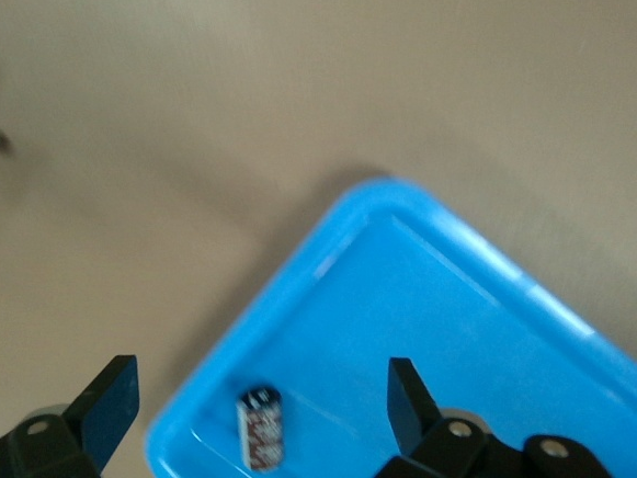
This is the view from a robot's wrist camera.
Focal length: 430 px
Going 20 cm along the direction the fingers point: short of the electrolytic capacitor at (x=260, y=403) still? No.
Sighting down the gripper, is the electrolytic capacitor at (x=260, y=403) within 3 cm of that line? No.
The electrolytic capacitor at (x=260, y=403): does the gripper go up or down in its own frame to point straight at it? Down.
